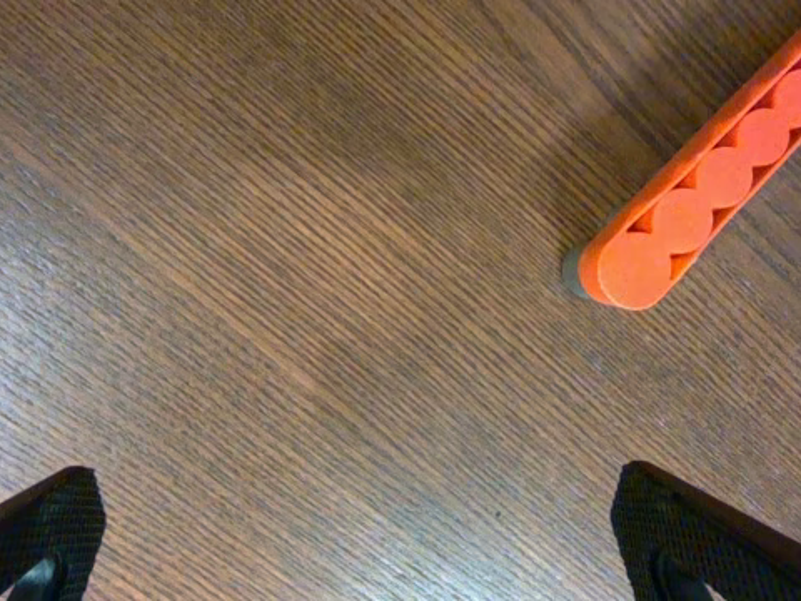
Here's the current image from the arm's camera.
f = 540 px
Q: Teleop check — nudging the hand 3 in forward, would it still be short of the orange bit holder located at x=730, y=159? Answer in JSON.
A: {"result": false}
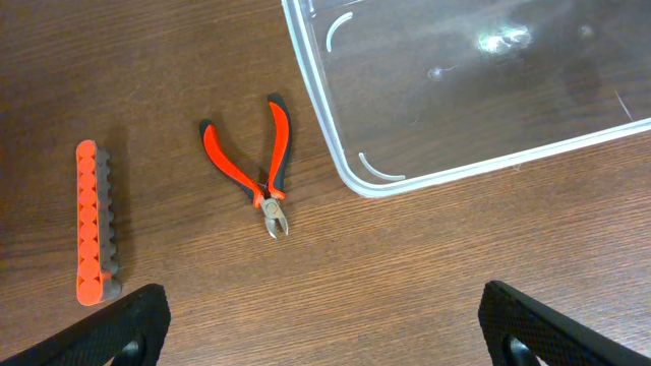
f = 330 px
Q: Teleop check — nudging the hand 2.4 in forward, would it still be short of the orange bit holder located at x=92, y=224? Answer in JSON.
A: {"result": true}
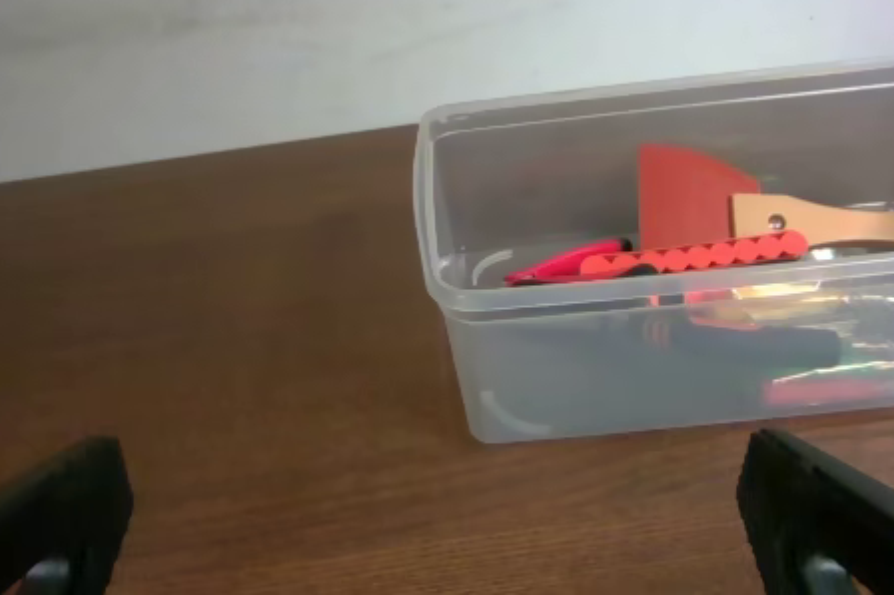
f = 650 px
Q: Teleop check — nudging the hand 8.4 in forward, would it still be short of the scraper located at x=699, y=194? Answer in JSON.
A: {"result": true}
